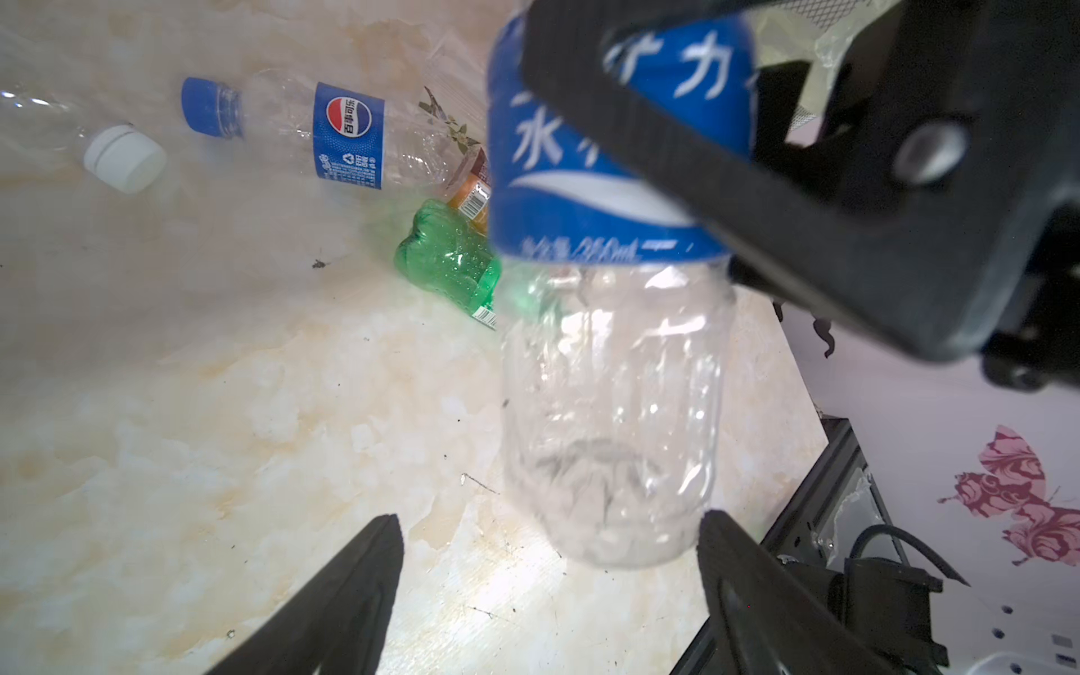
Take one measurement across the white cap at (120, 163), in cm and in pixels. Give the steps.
Physical size ≈ 3.2 cm
Edges: (107, 183), (142, 132)
Apparent size = sqrt((142 - 107)^2 + (183 - 132)^2) = 62 px
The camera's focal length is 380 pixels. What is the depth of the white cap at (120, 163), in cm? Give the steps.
Distance = focal length * physical size / apparent size = 380 * 3.2 / 62 = 19.6 cm
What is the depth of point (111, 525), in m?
0.19
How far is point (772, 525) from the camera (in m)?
0.46
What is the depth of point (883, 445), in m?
0.59
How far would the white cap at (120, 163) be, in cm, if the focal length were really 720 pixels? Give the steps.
Distance = focal length * physical size / apparent size = 720 * 3.2 / 62 = 37.2 cm
